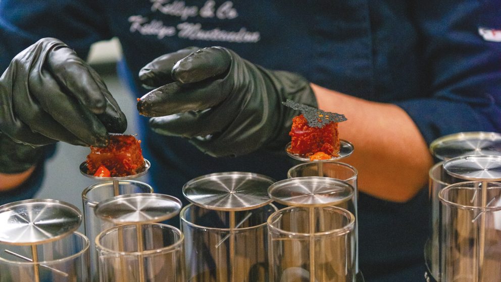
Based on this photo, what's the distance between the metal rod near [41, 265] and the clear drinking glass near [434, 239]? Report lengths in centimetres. Estimated: 34.2 centimetres.
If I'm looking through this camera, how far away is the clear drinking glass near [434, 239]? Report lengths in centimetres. The camera is 73.8 centimetres from the clear drinking glass near [434, 239].
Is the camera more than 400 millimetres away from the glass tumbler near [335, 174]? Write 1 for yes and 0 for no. 1
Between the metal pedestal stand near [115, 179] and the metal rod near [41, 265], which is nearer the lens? Looks like the metal rod.
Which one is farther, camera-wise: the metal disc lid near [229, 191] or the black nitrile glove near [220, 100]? The more distant is the black nitrile glove.
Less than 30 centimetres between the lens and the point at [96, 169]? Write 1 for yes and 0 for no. 0
